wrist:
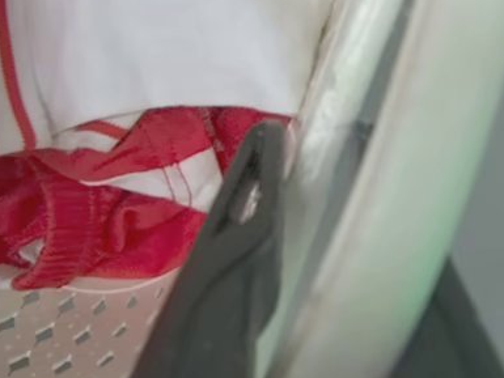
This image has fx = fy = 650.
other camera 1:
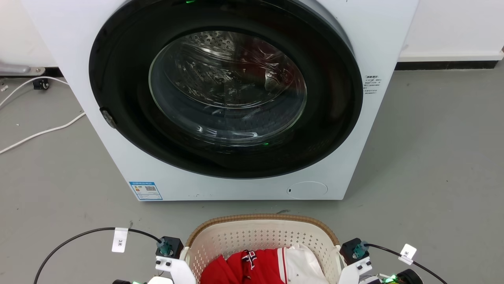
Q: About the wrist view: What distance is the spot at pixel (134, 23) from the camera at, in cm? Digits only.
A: 17.8
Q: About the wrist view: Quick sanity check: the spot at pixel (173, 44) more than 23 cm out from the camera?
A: no
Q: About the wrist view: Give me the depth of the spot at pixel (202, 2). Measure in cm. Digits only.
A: 17.3
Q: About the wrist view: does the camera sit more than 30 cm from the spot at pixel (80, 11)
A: no
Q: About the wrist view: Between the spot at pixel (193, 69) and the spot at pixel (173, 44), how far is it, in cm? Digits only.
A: 0.9
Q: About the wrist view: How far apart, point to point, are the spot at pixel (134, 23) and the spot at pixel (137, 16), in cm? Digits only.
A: 0.2
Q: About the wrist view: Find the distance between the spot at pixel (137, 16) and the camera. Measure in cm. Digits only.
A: 17.7
